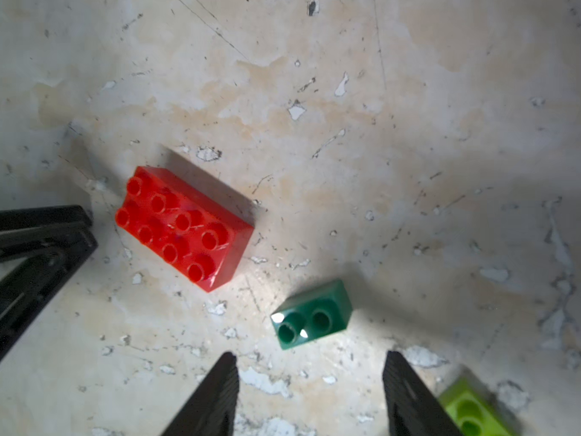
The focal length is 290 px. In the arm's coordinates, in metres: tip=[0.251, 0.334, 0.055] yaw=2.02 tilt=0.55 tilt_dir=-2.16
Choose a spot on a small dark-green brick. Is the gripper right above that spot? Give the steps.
Small dark-green brick: at (312, 313)
Spot straight below the gripper: (319, 337)
Gap right in the picture ≈ -0.002 m
Gap up in the picture ≈ 0.009 m
Picture right, in the arm's axes = (cos(yaw), sin(yaw)) = (cos(2.02), sin(2.02)) = (-0.434, 0.901)
Picture up, in the arm's axes = (-sin(yaw), cos(yaw)) = (-0.901, -0.434)
Move = gap right × picture right + gap up × picture up = -0.002 × (-0.434, 0.901) + 0.009 × (-0.901, -0.434) = (-0.007, -0.006) m
Target = tip + move = (0.251, 0.334) + (-0.007, -0.006) = (0.244, 0.328) m
Length of the move = √((-0.007)² + (-0.006)²) = 0.009 m
Lined up (within 0.02 m)? 0.009 < 0.02, so yes
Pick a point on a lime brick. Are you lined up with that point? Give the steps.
Lime brick: at (478, 420)
Spot straight below the gripper: (319, 337)
Gap right in the picture ≈ 0.060 m
Gap up in the picture ≈ -0.026 m
Picture right, in the arm's axes = (cos(yaw), sin(yaw)) = (cos(2.02), sin(2.02)) = (-0.434, 0.901)
Picture up, in the arm's axes = (-sin(yaw), cos(yaw)) = (-0.901, -0.434)
Move = gap right × picture right + gap up × picture up = 0.060 × (-0.434, 0.901) + (-0.026) × (-0.901, -0.434) = (-0.003, 0.065) m
Target = tip + move = (0.251, 0.334) + (-0.003, 0.065) = (0.248, 0.399) m
Length of the move = √((-0.003)² + 0.065²) = 0.065 m
Lined up (within 0.02 m)? 0.065 ≥ 0.02, so no
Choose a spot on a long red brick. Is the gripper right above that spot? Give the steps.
Long red brick: at (185, 226)
Spot straight below the gripper: (319, 337)
Gap right in the picture ≈ -0.065 m
Gap up in the picture ≈ 0.040 m
Picture right, in the arm's axes = (cos(yaw), sin(yaw)) = (cos(2.02), sin(2.02)) = (-0.434, 0.901)
Picture up, in the arm's axes = (-sin(yaw), cos(yaw)) = (-0.901, -0.434)
Move = gap right × picture right + gap up × picture up = -0.065 × (-0.434, 0.901) + 0.040 × (-0.901, -0.434) = (-0.008, -0.076) m
Target = tip + move = (0.251, 0.334) + (-0.008, -0.076) = (0.243, 0.258) m
Length of the move = √((-0.008)² + (-0.076)²) = 0.076 m
Lined up (within 0.02 m)? 0.076 ≥ 0.02, so no
